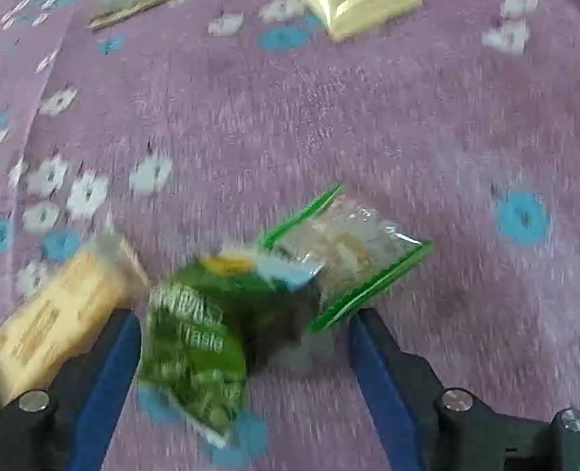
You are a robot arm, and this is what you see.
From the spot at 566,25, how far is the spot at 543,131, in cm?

about 7.1 cm

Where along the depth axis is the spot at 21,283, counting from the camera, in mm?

about 169 mm

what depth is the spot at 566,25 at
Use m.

about 0.152 m

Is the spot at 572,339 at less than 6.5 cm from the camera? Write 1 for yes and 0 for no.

0

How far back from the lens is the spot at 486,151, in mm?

about 142 mm

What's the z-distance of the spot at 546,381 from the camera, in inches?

about 4.0 in

